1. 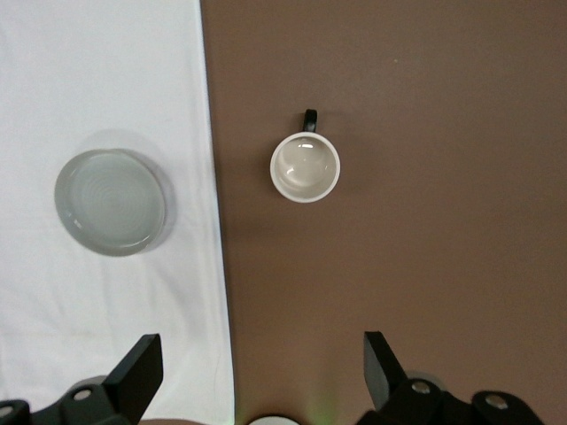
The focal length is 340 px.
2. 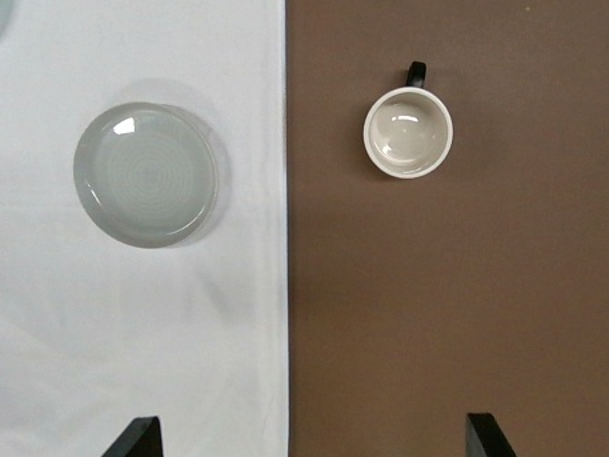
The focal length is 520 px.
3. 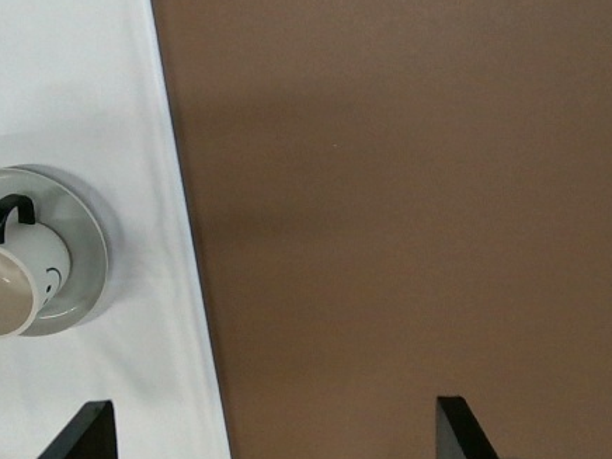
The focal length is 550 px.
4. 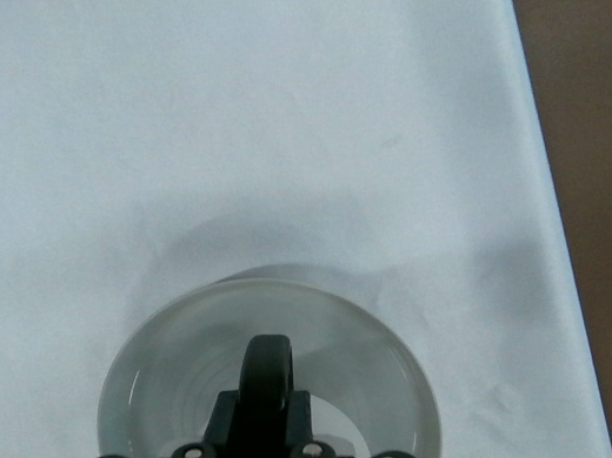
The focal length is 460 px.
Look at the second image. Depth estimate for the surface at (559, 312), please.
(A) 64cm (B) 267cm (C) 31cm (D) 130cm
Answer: (A)
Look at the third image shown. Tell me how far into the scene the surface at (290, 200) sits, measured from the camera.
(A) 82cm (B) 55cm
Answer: (B)
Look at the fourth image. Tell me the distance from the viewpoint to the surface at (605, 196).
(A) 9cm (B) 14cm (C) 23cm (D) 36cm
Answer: (C)
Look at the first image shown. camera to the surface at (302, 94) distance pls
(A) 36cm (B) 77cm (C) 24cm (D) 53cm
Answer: (D)
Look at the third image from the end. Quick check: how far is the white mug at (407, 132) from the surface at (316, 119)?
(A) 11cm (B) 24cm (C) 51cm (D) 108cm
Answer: (A)
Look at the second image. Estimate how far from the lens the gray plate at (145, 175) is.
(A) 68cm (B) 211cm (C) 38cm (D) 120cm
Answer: (A)
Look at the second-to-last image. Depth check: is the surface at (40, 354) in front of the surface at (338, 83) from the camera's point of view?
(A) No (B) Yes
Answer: (A)
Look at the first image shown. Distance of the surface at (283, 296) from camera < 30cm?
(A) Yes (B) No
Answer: (B)
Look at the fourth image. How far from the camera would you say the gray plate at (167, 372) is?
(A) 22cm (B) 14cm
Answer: (A)
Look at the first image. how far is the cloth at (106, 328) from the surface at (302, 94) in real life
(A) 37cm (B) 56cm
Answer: (B)
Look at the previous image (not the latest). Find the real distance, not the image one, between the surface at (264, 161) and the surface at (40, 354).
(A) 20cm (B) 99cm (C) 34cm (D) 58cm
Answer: (C)
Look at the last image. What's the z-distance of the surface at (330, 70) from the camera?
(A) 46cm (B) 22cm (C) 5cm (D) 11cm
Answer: (B)
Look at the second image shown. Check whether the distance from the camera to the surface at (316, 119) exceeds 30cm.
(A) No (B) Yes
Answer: (B)
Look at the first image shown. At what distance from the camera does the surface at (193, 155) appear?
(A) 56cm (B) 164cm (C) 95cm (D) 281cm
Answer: (A)
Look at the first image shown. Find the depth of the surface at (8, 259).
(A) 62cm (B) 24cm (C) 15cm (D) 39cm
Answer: (A)
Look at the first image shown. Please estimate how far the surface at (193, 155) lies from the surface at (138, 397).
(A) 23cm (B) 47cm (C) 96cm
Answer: (B)
